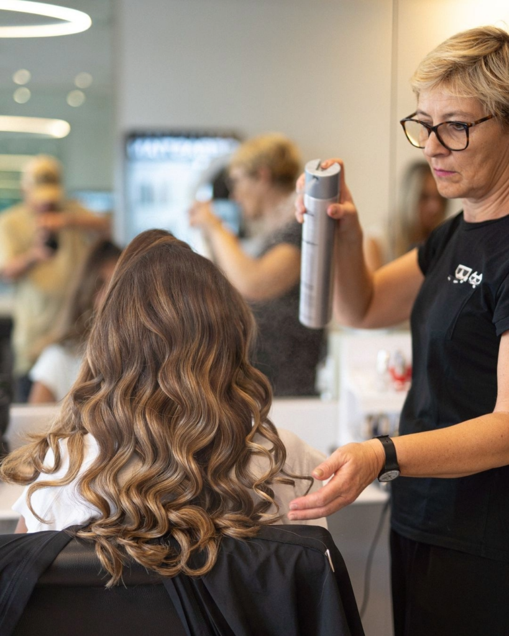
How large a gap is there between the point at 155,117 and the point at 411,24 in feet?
2.16

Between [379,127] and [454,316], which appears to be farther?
[379,127]

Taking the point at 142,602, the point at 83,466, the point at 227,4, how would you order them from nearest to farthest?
1. the point at 142,602
2. the point at 83,466
3. the point at 227,4

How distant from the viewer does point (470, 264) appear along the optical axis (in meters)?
1.02

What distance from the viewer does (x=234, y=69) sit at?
1.74m

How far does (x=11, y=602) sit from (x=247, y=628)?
0.24 m

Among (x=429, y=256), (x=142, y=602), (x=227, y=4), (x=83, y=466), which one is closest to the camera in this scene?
(x=142, y=602)

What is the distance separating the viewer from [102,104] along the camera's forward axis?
1.79 m

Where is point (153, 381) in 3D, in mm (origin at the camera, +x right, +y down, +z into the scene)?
(-128, 81, 875)

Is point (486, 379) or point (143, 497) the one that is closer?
point (143, 497)

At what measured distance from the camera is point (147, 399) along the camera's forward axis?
86 centimetres

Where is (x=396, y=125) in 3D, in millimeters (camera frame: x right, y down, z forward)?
(364, -494, 1774)

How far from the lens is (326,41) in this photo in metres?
1.73

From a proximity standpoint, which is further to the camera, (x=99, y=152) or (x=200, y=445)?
(x=99, y=152)

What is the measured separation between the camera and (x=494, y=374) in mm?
986

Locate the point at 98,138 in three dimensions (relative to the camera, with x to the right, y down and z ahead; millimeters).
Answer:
(-411, -474, 1819)

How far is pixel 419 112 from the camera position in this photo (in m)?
1.00

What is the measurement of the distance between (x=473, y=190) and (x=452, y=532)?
0.51 metres

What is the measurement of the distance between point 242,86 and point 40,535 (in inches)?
52.3

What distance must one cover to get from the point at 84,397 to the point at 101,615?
0.96 feet

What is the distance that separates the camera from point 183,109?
5.74ft

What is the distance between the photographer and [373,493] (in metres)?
1.55

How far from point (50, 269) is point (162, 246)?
1126 millimetres
